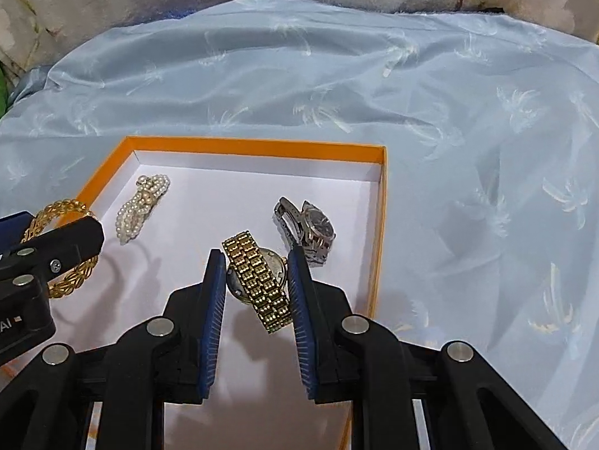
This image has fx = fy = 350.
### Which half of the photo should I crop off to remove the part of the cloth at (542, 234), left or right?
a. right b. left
a.

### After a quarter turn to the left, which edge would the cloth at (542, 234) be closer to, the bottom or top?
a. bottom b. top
b.

